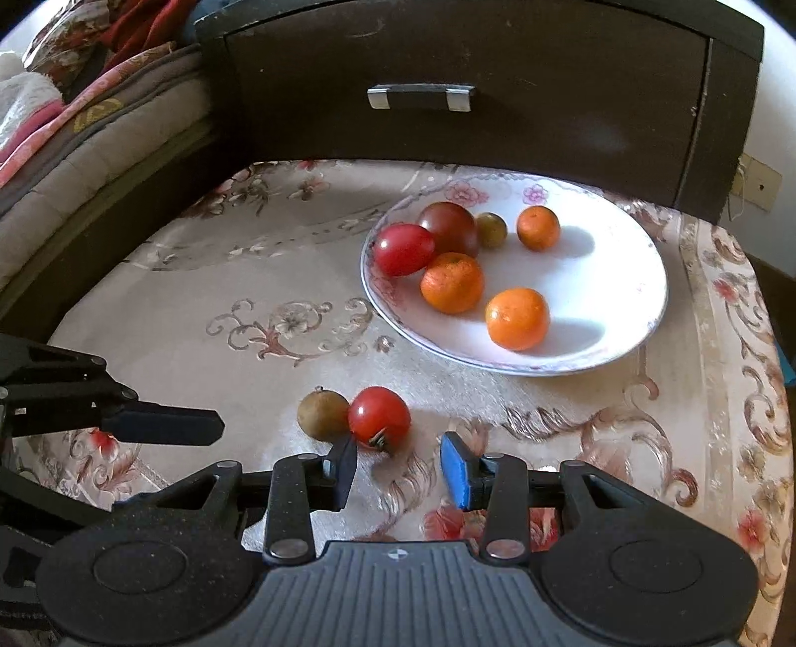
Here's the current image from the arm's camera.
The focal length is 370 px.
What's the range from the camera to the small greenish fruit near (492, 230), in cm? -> About 22.8 cm.
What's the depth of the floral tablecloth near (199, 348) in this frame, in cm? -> About 23.3 cm.
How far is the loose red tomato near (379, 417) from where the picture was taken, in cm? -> About 16.1 cm.
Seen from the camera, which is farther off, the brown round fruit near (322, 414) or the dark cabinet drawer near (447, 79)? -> The dark cabinet drawer.
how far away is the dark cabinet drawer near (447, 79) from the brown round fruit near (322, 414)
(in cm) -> About 27.6 cm.
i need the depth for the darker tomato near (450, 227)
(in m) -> About 0.207 m.
